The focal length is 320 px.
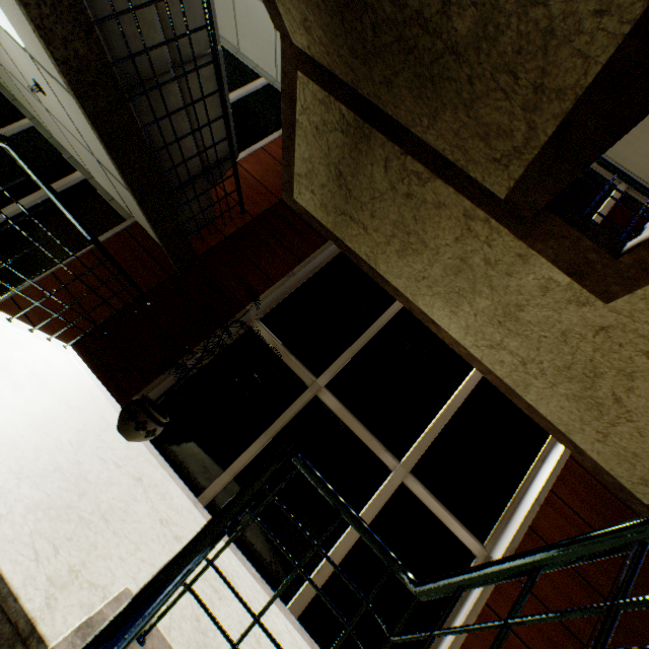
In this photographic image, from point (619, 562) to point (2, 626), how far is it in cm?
517

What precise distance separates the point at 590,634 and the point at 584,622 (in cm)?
10

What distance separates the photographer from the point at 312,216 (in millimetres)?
4547

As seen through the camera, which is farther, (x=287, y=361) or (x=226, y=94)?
(x=287, y=361)

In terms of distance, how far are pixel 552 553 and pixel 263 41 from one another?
719 centimetres

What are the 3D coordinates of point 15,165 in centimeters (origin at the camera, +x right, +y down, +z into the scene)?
(-451, -232, 474)

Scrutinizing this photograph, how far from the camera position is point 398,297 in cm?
436

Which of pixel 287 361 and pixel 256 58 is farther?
pixel 256 58

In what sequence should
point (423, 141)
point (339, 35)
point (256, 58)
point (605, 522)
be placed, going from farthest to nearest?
point (256, 58) → point (605, 522) → point (423, 141) → point (339, 35)

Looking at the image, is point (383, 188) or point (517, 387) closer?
point (383, 188)

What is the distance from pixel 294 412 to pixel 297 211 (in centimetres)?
285

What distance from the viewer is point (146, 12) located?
2324mm

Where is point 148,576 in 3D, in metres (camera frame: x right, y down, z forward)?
(-0.94, 1.34, 1.73)

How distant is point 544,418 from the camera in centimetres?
384

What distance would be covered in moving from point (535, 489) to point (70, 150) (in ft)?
24.3

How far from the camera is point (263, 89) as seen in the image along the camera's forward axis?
592 cm

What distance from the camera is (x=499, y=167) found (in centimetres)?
211

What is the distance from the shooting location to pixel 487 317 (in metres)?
3.42

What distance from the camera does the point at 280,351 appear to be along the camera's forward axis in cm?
414

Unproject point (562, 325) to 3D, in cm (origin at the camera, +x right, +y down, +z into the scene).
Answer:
(207, 0, 283)

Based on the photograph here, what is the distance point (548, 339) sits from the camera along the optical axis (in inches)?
120

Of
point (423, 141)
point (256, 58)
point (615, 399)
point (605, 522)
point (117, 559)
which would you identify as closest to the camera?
point (117, 559)

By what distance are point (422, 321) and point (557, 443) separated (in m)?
2.22
